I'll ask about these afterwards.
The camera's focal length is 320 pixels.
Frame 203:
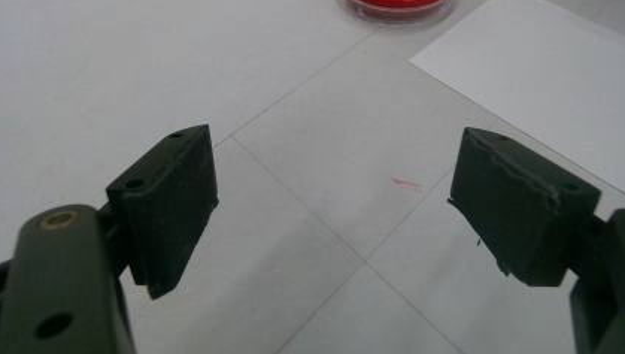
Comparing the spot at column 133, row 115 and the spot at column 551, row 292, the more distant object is the spot at column 133, row 115.
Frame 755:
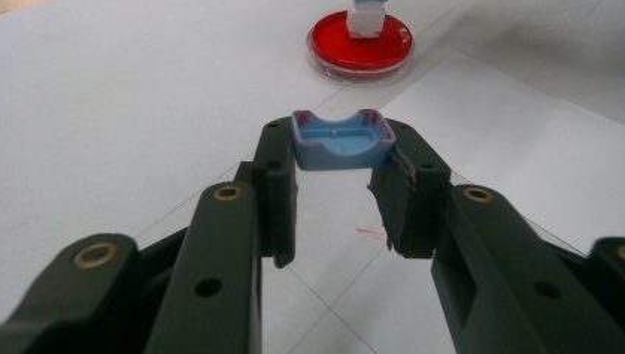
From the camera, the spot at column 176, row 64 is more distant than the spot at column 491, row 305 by 0.190 m.
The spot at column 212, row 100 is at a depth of 0.221 m.
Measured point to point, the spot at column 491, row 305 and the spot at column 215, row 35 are 0.280 m apart.
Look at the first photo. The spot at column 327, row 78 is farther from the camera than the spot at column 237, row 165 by 0.027 m.
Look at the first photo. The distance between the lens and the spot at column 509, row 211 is 0.068 m.
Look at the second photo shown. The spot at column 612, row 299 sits 0.057 m from the camera.
